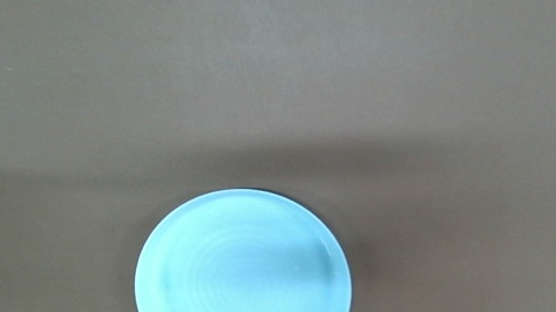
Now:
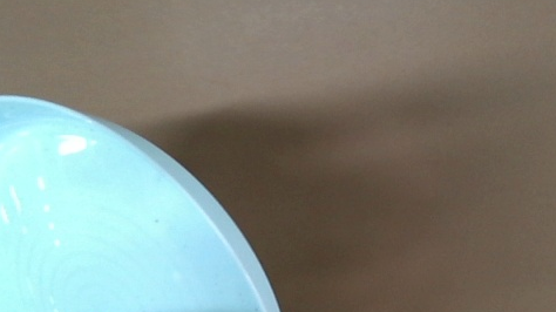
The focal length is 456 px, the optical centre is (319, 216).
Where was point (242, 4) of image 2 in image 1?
[270, 93]
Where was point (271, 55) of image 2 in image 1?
[288, 139]
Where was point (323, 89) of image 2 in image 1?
[329, 174]
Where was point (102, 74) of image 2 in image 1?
[133, 132]
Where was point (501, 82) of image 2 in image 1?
[479, 190]
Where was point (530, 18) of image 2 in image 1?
[508, 142]
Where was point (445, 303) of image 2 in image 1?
out of view
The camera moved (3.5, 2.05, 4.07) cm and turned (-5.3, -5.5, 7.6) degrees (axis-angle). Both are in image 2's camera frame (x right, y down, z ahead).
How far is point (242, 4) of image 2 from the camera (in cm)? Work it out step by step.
Match in image 1: (270, 93)
Lens distortion: small
Corrected for the turn = (270, 93) rotated by (5.3, 5.5, -7.6) degrees = (294, 53)
Shift in x = 294 - 242 = 52 px
Pixels from centre = 294 - 319 = -25 px
Depth = (focal length * move right - pixels from centre * move ahead) / shift = (456 * 3.5 - (-25) * 4.07) / 52 = (1596 - (-101.75)) / 52 = 1697.75 / 52 = 32.6 cm
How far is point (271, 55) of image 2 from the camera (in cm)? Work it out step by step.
Match in image 1: (288, 139)
Lens distortion: small
Corrected for the turn = (288, 139) rotated by (5.3, 5.5, -7.6) degrees = (319, 97)
Shift in x = 319 - 271 = 48 px
Pixels from centre = 319 - 319 = 0 px
Depth = (focal length * move right - pixels from centre * move ahead) / shift = (456 * 3.5 - 0 * 4.07) / 48 = (1596 - 0) / 48 = 1596 / 48 = 33.2 cm
